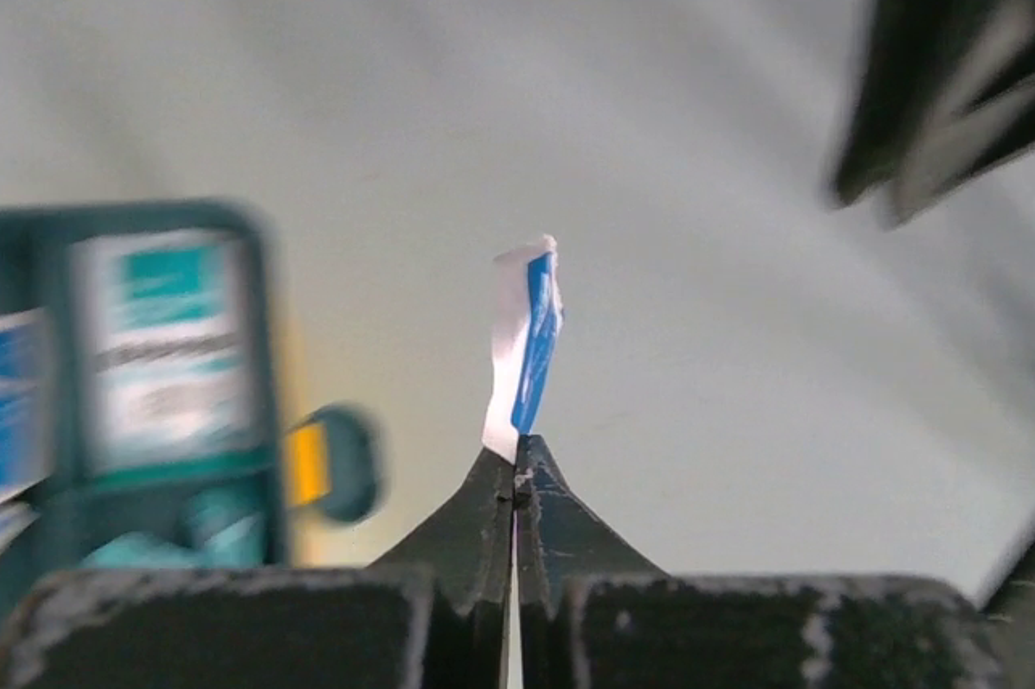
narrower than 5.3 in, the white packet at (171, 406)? Yes.
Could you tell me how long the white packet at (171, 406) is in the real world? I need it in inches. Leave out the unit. 3.6
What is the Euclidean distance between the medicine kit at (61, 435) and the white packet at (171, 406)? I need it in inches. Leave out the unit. 1.5
